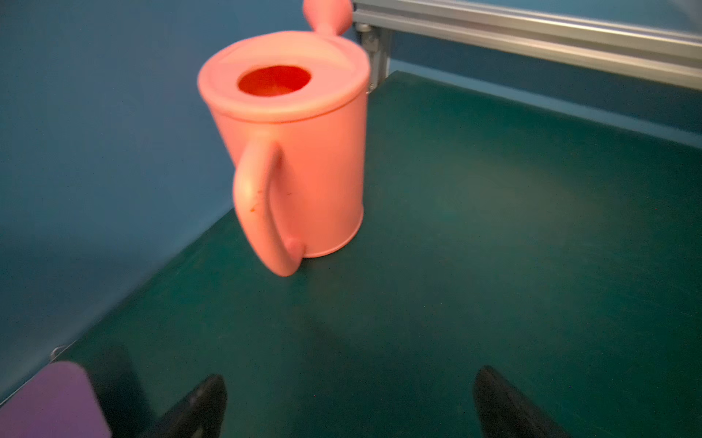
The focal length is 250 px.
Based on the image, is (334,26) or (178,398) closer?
(178,398)

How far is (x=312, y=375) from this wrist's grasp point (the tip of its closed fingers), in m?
0.071

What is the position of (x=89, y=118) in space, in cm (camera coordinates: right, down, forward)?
(-17.2, -7.6, 16.5)

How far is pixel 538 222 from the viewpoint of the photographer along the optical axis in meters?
0.215

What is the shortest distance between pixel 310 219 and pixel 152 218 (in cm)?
15.8

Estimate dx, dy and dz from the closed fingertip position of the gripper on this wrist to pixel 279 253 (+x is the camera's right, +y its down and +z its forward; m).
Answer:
(-0.037, -0.042, 0.046)

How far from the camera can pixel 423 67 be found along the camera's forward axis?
0.361 meters

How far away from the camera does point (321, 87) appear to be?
0.393ft

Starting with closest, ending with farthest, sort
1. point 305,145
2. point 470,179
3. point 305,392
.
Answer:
point 305,145 → point 305,392 → point 470,179

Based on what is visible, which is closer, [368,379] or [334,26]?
[368,379]

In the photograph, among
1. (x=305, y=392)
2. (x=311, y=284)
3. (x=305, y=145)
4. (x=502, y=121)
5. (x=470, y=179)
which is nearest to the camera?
(x=305, y=145)

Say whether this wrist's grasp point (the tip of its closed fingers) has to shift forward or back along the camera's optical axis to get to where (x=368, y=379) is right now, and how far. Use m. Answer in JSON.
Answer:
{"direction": "forward", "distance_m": 0.059}

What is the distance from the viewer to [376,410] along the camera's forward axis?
144 millimetres

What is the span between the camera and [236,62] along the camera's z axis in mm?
135

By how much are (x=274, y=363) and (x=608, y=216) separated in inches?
11.81

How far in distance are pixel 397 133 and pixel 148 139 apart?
0.792 feet

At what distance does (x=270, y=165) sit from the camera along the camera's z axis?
11.4 centimetres

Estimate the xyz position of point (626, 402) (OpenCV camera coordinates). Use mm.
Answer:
(165, 89, 143)

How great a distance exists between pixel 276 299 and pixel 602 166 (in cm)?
33.9

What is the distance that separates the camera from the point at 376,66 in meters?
0.374

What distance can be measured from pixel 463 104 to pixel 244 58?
0.286 metres

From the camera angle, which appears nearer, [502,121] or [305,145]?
[305,145]

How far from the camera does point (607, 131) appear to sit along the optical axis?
0.914ft

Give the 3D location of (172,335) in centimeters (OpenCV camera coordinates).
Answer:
(-12.1, 6.3, 17.1)

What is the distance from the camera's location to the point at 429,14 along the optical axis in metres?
0.291

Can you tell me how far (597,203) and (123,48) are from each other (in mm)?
395

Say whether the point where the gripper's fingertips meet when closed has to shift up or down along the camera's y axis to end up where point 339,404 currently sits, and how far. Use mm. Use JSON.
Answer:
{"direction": "down", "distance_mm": 42}
